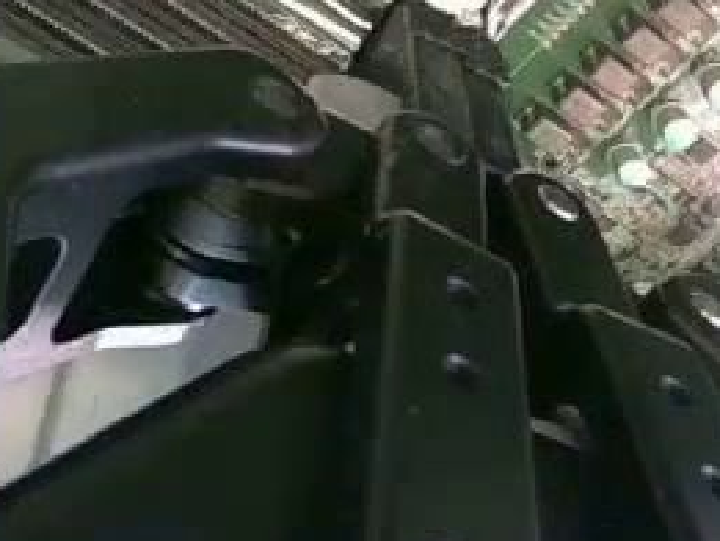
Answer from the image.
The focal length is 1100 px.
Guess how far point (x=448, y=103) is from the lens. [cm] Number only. 14.2
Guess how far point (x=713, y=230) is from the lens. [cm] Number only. 29.1
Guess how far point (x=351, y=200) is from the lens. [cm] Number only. 11.8
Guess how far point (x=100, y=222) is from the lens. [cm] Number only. 9.9
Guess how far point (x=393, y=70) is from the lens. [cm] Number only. 14.9
